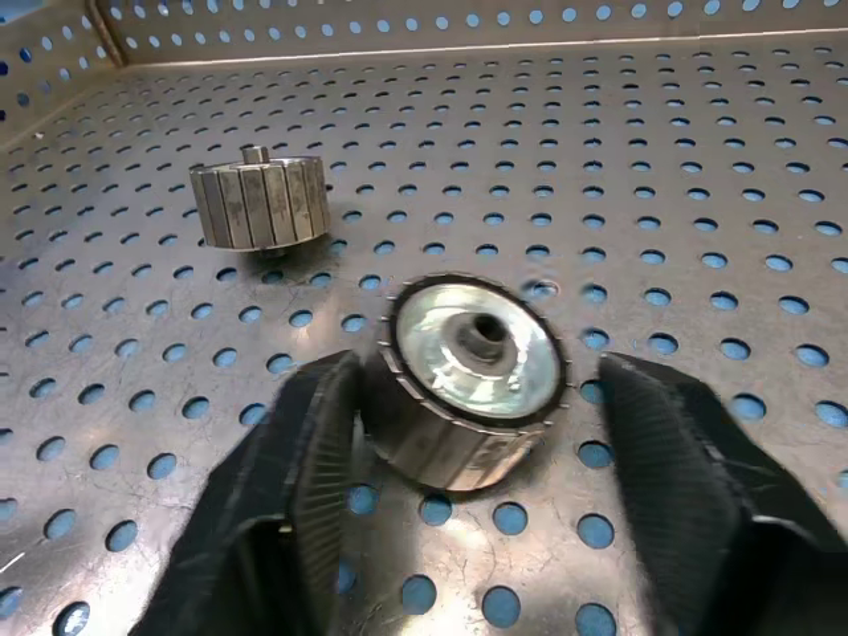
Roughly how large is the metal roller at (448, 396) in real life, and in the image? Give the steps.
True size: about 4.1 cm
Opposite edges: (397, 469), (518, 298)
Size in pixels = sqrt((518 - 397)^2 + (469 - 298)^2) = 209 px
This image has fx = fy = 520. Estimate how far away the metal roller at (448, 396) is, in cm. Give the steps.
Distance from the camera = focal length * true size / size in pixels = 520 * 4.1 / 209 = 10.2 cm
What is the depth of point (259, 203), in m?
0.135
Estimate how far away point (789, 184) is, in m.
0.155
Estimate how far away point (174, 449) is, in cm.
11.8
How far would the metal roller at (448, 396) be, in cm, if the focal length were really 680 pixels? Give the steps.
Distance from the camera = focal length * true size / size in pixels = 680 * 4.1 / 209 = 13.3 cm
